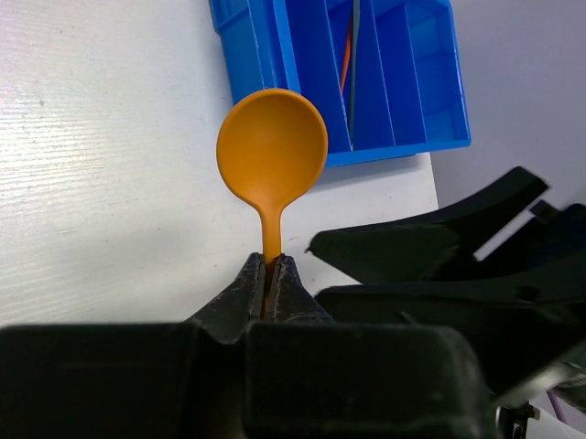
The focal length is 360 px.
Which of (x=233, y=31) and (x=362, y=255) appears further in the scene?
(x=233, y=31)

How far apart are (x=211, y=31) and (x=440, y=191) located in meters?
0.50

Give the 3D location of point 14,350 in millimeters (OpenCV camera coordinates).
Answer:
(-25, 12, 33)

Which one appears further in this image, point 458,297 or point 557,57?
point 557,57

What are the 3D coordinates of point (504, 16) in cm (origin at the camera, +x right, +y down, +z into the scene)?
(33.0, -31.2, 53.8)

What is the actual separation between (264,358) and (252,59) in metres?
0.29

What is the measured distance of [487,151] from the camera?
0.59 metres

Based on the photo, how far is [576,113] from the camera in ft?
1.65

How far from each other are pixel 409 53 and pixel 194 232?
352 mm

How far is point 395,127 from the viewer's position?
1.573 feet

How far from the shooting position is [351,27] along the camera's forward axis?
14.20 inches

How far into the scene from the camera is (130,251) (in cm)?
25.8

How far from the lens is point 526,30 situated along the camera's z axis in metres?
0.52

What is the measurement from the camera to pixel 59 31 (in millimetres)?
235

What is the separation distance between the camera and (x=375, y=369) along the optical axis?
0.03 meters

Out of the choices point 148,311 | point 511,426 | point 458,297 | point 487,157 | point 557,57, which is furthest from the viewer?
point 487,157

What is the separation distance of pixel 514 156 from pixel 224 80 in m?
0.48
